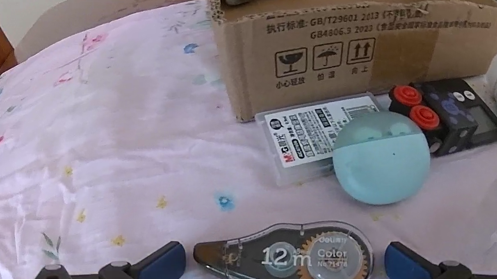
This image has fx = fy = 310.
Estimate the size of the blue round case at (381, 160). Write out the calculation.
Physical size ≈ 5.2 cm
Edge pixels: (381, 110), (381, 205)
Apparent size = 205 − 110 = 95 px
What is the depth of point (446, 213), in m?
0.160
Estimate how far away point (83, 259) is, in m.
0.138
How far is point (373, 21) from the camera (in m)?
0.165
